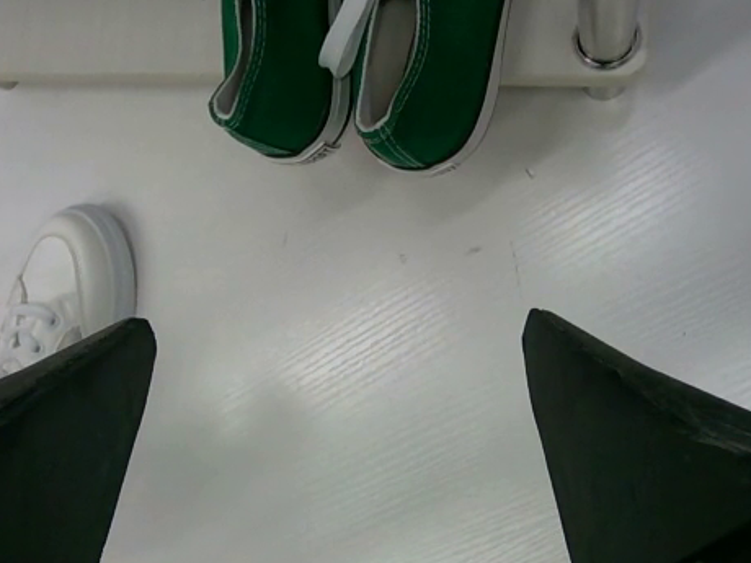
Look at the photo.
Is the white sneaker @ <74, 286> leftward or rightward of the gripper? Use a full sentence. To grasp the white sneaker @ <74, 286>, the jaws have to slide left.
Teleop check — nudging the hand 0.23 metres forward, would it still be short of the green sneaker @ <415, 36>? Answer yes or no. no
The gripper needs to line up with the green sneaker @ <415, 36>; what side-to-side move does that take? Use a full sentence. Seen from the wrist camera, the green sneaker @ <415, 36> is offset from the fingertips by 0.031 metres to the right.
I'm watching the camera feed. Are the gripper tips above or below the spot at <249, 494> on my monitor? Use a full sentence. In the photo, the gripper tips are above the spot at <249, 494>.
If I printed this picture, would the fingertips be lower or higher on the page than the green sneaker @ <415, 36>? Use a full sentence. The fingertips are lower in the picture.
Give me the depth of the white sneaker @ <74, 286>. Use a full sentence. From the look of it, the white sneaker @ <74, 286> is 0.465 metres from the camera.
